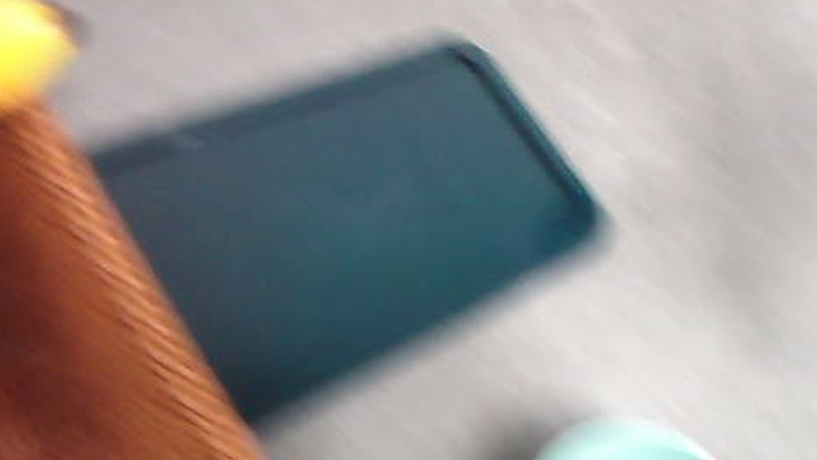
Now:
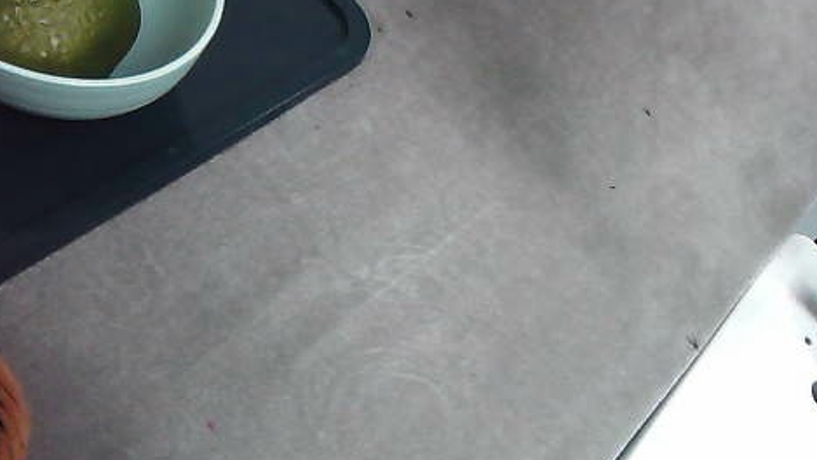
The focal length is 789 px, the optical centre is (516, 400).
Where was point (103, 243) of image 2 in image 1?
[360, 395]
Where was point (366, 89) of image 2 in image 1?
[589, 271]
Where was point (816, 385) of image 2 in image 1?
out of view
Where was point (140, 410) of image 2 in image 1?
out of view
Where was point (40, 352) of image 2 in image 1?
out of view
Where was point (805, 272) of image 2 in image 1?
out of view
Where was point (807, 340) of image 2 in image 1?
out of view
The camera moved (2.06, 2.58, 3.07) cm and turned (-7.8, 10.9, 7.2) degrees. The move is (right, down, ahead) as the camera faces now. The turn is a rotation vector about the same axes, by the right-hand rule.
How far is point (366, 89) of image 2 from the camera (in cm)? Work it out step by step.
Match in image 1: (589, 271)
Lens distortion: small
With the camera's turn undone = (589, 271) rotated by (7.8, -10.9, -7.2) degrees = (414, 158)
Parallax in y = 158 - 89 = 69 px
Pixels from centre = 158 - 400 = -242 px
Depth = (focal length * move down - pixels from centre * move ahead) / parallax = (789 * 2.58 - (-242) * 3.07) / 69 = (2035.62 - (-742.94)) / 69 = 2778.56 / 69 = 40.3 cm
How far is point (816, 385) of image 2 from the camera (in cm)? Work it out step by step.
Match in image 1: out of view, so can't triangulate
Depth by eye ≈ 50.4 cm
